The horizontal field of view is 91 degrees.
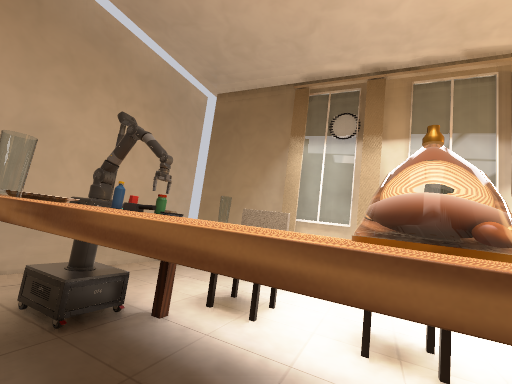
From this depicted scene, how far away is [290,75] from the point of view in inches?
155.82

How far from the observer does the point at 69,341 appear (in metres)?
1.417

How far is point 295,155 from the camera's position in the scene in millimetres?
3728

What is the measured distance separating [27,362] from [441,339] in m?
2.251

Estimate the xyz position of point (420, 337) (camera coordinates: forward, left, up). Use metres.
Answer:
(2.193, -1.441, -1.274)

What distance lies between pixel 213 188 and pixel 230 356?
323.2 centimetres

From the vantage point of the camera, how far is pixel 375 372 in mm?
1512

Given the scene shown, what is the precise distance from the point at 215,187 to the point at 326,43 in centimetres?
274.5

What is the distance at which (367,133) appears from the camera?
3344 millimetres

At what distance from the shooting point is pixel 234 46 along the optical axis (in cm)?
347.0

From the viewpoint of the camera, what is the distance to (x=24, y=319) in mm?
1601

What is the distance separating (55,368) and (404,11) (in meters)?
3.962

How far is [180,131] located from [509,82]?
456.0 cm

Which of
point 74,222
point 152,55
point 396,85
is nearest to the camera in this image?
point 74,222

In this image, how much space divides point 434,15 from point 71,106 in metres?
4.076

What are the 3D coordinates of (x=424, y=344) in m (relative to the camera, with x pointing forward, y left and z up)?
(2.047, -1.377, -1.246)

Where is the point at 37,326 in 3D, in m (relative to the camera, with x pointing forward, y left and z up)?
(1.535, 1.339, -0.824)

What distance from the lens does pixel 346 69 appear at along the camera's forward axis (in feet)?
11.957

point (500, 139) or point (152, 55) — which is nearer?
point (500, 139)

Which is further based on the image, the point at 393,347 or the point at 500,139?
the point at 500,139

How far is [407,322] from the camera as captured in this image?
101.23 inches

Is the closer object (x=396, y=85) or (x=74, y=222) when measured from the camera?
(x=74, y=222)

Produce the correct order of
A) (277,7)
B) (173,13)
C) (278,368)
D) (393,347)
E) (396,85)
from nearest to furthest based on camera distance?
(278,368) → (393,347) → (277,7) → (173,13) → (396,85)
